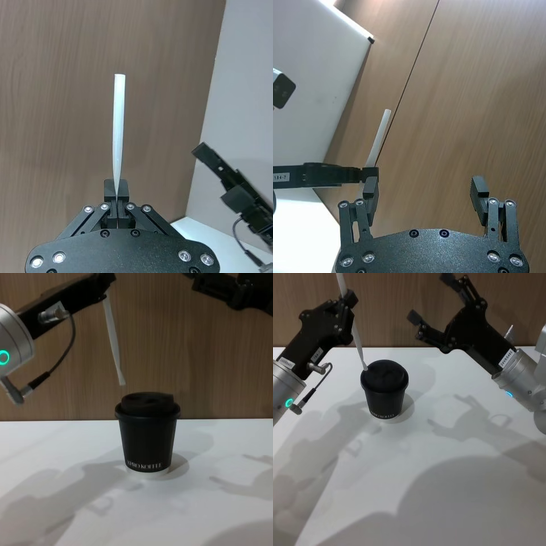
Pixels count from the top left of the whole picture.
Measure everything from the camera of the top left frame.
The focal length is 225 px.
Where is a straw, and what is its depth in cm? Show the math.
Location: (119, 133)
Opposite edges: (115, 194), (120, 74)
Size in the image = √((120 − 115)² + (194 − 74)²) = 120 px
True size ≈ 8.6 cm
Depth = focal length × true size / size in the image = 225 × 8.6 / 120 = 16.1 cm
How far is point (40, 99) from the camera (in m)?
0.348
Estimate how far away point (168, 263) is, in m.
0.102
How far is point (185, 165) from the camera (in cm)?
73.7
